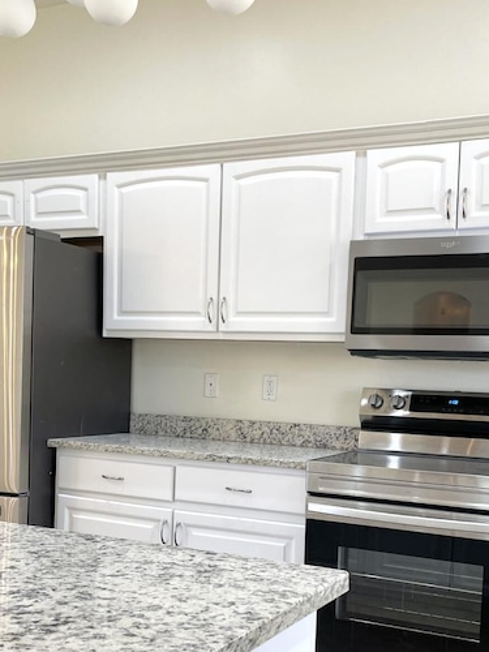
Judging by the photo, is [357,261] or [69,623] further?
[357,261]

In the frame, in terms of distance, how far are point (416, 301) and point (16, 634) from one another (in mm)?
2275

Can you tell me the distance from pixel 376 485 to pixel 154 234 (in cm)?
142

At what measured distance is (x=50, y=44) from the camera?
4185mm

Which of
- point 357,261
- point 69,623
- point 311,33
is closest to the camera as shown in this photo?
point 69,623

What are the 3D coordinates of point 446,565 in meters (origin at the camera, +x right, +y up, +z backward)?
(0.65, -0.77, -2.61)

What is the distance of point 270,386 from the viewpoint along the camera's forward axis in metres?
3.56

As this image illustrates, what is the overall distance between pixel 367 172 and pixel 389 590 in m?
1.49

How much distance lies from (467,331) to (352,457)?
0.60m

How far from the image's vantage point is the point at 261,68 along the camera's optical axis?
3.69 m

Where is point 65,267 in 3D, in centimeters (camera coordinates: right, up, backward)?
(-72, 23, -337)

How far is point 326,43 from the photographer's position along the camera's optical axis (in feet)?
11.8

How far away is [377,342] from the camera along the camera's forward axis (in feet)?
9.86

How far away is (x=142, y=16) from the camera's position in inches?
156

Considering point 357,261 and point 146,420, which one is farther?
point 146,420

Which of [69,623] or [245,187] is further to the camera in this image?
[245,187]

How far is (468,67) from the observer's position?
3.33 m

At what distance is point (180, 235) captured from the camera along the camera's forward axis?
340 centimetres

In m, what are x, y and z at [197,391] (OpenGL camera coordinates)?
(-0.21, -0.30, -3.72)

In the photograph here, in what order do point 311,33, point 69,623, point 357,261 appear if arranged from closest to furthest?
1. point 69,623
2. point 357,261
3. point 311,33

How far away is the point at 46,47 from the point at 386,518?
9.43 feet

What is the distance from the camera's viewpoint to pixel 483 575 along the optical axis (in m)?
2.55

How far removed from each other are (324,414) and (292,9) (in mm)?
1700
